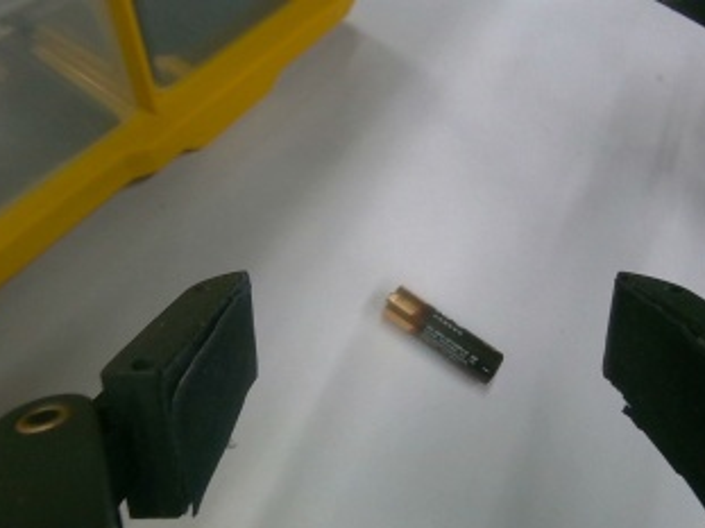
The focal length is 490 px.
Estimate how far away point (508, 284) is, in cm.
22.1
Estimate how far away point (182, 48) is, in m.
0.195
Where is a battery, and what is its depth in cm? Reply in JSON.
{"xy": [411, 313], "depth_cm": 18.9}
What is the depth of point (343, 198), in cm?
22.2
